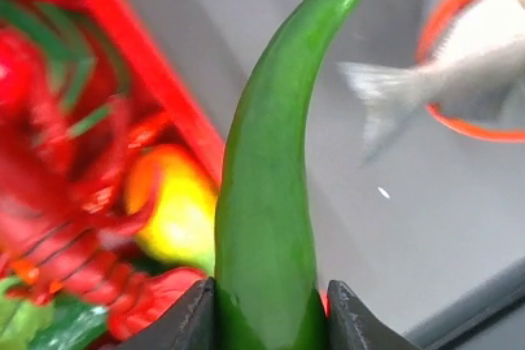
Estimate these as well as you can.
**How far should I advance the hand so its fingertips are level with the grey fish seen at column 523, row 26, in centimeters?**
The grey fish seen at column 523, row 26: 18.5 centimeters.

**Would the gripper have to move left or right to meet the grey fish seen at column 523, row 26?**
Going by the photo, right.

